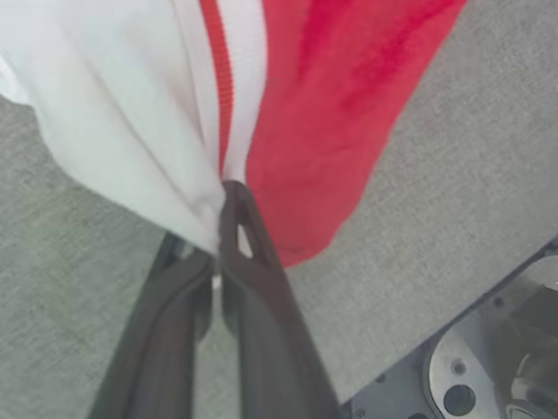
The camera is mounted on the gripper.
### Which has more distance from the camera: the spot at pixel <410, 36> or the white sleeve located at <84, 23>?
the spot at pixel <410, 36>

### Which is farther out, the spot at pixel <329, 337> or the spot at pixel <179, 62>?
the spot at pixel <329, 337>

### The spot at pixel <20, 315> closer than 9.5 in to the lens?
yes

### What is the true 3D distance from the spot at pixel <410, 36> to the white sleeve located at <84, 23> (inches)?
approximately 3.6 in

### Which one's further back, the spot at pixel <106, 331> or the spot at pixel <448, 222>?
the spot at pixel <448, 222>

